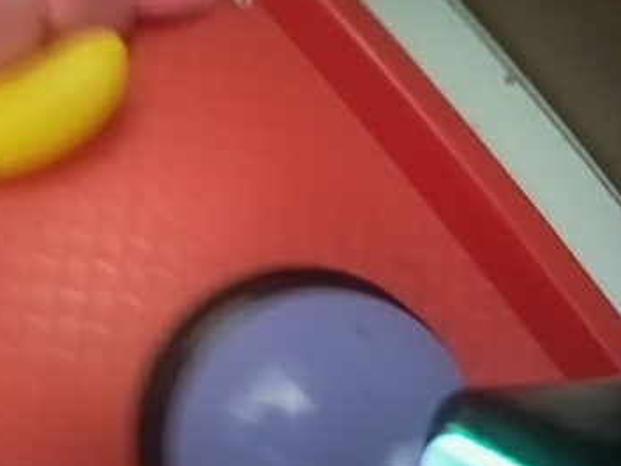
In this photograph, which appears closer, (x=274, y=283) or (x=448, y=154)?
(x=274, y=283)

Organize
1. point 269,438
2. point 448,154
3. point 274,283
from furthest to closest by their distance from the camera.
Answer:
1. point 448,154
2. point 274,283
3. point 269,438

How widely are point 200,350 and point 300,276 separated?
0.116 ft

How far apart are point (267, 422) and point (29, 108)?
0.095m

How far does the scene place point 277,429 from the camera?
12.5cm

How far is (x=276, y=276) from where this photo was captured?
0.154m

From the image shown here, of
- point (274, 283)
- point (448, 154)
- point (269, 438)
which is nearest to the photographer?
point (269, 438)

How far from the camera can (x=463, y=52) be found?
20.9 cm

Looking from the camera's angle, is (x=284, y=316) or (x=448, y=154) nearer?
(x=284, y=316)

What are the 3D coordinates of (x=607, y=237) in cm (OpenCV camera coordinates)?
(10.1, 0.1, 21.0)

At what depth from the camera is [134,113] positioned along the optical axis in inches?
6.65

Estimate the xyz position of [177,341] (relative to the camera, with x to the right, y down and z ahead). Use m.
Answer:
(-0.033, 0.027, 0.144)

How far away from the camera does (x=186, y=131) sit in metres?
0.172

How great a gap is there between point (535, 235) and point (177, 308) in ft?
0.342

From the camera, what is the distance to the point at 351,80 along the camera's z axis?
0.598 ft

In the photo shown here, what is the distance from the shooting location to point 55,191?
6.23 inches

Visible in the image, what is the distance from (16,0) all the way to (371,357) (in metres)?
0.118

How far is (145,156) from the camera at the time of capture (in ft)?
0.548

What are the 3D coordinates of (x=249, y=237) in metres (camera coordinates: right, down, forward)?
(-0.017, 0.001, 0.171)

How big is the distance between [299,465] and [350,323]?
3.3 centimetres

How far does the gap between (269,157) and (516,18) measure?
96 millimetres

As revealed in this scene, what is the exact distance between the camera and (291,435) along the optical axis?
0.125 meters

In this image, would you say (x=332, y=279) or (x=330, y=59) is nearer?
(x=332, y=279)
